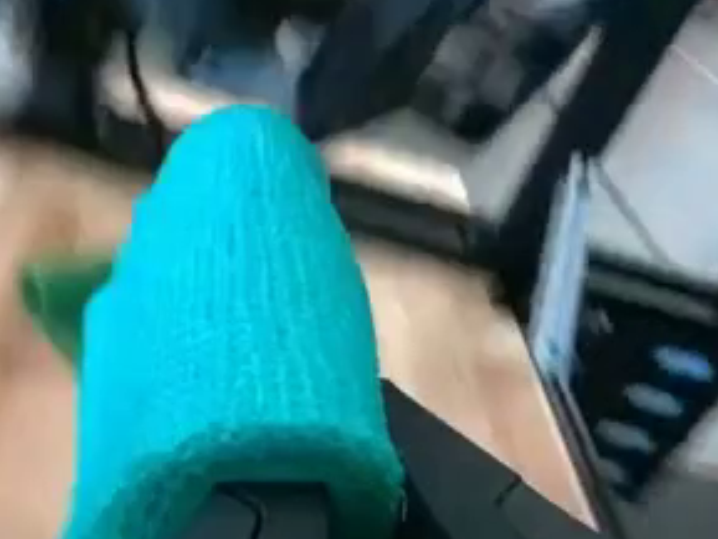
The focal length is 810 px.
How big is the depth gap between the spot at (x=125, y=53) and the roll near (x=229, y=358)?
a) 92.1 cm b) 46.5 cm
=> b) 46.5 cm
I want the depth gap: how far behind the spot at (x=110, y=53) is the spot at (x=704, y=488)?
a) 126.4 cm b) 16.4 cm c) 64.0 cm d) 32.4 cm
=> a) 126.4 cm
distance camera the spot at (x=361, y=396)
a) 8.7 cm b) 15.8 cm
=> a) 8.7 cm
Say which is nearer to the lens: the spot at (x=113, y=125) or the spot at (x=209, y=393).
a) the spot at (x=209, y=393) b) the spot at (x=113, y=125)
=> a) the spot at (x=209, y=393)
